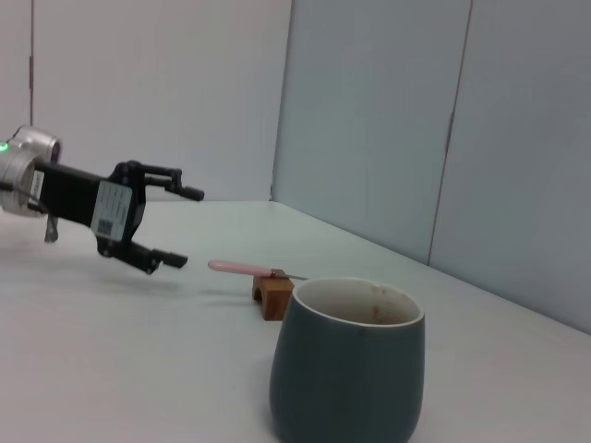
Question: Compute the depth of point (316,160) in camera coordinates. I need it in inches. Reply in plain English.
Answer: By my estimate, point (316,160) is 36.7 in from the camera.

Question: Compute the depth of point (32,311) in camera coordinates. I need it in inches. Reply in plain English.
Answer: By my estimate, point (32,311) is 18.2 in from the camera.

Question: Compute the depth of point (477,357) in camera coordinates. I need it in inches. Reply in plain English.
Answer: By my estimate, point (477,357) is 19.0 in from the camera.

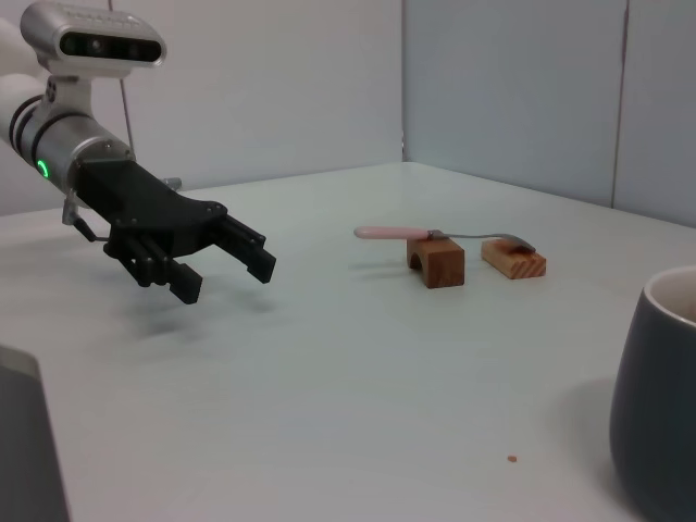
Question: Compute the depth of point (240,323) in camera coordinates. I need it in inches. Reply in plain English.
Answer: By my estimate, point (240,323) is 17.9 in from the camera.

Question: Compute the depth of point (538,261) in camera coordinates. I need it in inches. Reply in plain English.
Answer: By my estimate, point (538,261) is 20.3 in from the camera.

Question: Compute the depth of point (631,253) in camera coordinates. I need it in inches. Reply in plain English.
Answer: By my estimate, point (631,253) is 22.4 in from the camera.

